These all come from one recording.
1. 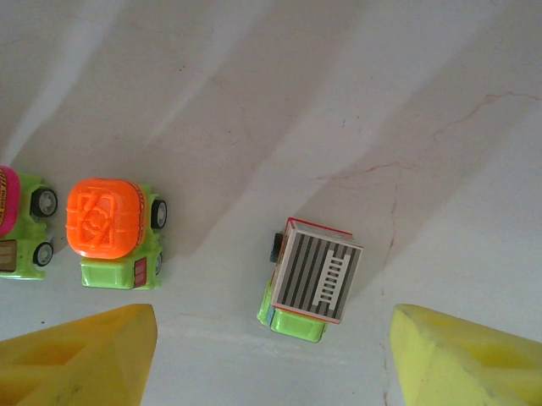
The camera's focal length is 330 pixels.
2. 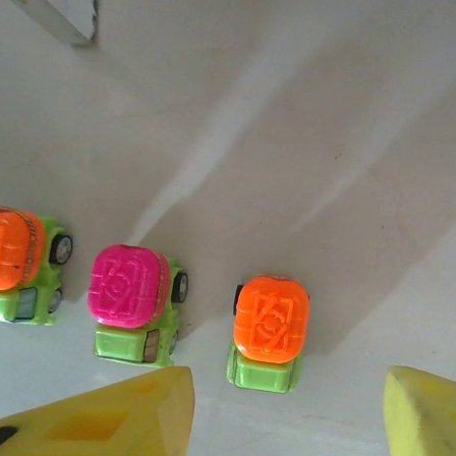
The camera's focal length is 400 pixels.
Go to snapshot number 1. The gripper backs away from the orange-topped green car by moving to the right.
